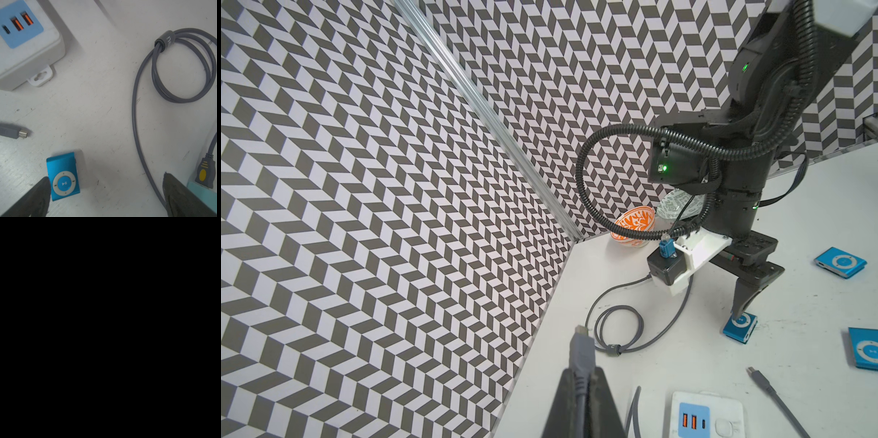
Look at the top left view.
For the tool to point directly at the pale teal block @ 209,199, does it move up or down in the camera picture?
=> down
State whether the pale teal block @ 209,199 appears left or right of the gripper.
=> right
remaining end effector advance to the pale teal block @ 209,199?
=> 26 millimeters
